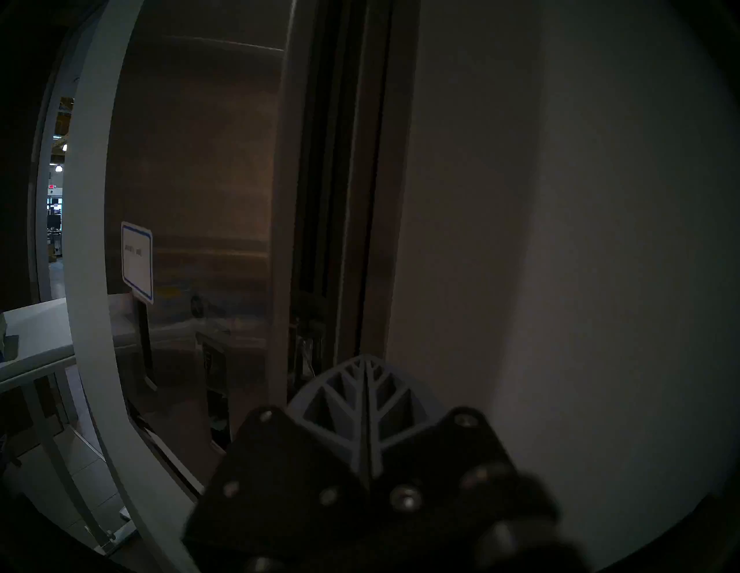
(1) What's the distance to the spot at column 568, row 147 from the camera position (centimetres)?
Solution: Roughly 19 cm from the viewpoint.
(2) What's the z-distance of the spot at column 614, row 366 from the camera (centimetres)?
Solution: About 20 cm from the camera.
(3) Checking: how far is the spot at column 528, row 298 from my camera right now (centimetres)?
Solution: The depth is 21 cm.
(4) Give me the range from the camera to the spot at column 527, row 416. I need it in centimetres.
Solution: Close to 22 cm.
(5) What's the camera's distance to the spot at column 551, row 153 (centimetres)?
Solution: Around 19 cm.
